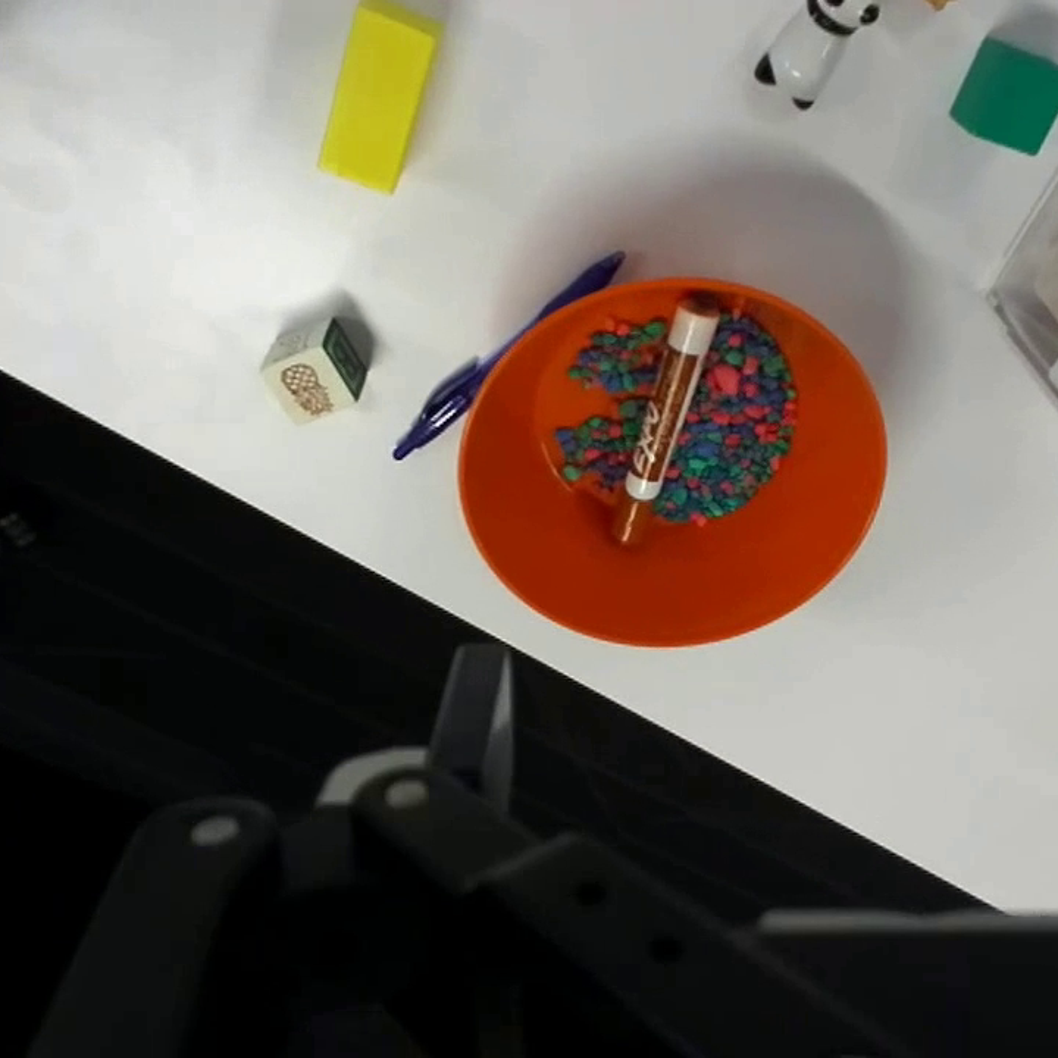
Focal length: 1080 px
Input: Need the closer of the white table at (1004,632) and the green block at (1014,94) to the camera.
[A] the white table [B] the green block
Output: B
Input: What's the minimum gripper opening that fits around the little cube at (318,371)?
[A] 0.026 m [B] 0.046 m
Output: B
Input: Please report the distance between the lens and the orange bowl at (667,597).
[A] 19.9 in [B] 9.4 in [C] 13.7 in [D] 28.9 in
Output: A
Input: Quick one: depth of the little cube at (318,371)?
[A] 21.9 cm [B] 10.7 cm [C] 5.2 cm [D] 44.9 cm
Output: D
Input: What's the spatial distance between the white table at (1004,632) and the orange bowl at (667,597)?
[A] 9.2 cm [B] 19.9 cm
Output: B
